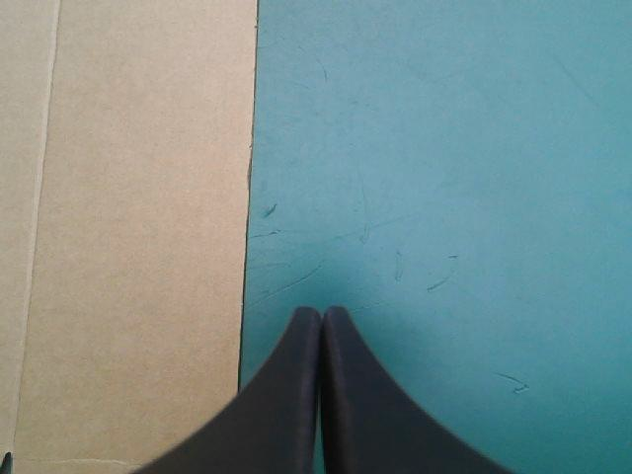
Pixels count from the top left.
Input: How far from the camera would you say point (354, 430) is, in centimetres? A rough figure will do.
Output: 7 cm
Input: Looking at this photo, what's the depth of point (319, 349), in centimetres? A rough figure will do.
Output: 10 cm
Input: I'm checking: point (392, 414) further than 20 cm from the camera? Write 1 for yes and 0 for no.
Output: 0
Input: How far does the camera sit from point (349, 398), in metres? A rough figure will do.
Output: 0.08 m
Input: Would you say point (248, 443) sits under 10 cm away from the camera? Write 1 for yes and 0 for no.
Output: 1
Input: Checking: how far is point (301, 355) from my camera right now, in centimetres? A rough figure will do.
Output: 9 cm
